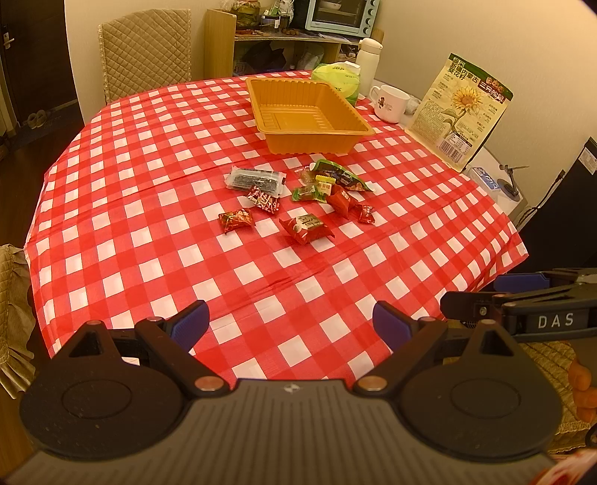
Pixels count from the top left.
Prompt: Tell me the distance from the camera to the dark packet at (256, 179). Reply in plain English.
Response: I'd say 41.5 centimeters.

Prompt: Tell me the distance from the camera to the green packet at (341, 174). Reply in plain English.
Response: It's about 44.4 centimeters away.

Prompt: Could you figure out which of pixel (330, 306) and the orange tray at (358, 123) is farther away? Reply in plain English.
Response: The orange tray at (358, 123).

Prompt: Find which of pixel (390, 53) and the tabletop at (130, 223) lies farther from the camera. Reply in plain English.
Response: The more distant is pixel (390, 53).

Prompt: Could you estimate how far pixel (124, 70) is from the camera? Reply in plain English.
Response: Around 91.5 centimeters.

